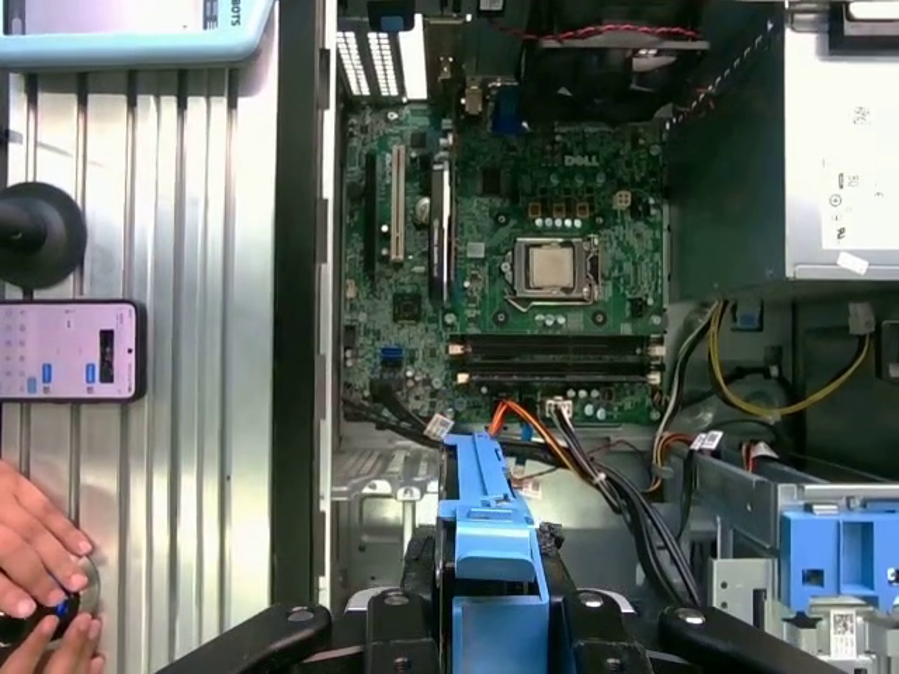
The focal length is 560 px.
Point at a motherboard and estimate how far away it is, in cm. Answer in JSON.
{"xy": [506, 239], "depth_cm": 42.3}
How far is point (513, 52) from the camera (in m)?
0.344
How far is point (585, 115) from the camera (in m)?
0.369
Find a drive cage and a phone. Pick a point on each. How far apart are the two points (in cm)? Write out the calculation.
Drive cage: pixel (828, 555), depth ~ 27.0 cm
Phone: pixel (70, 350), depth ~ 42.3 cm
Difference in the image plane ~ 48.6 cm
Depth difference = 42.3 - 27.0 = 15.3 cm
Total distance = sqrt(difference in the image plane**2 + depth difference**2) = sqrt(48.6**2 + 15.3**2) = 51.0 cm
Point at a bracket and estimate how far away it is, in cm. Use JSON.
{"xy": [485, 539], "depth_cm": 13.2}
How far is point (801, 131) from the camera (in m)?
0.285
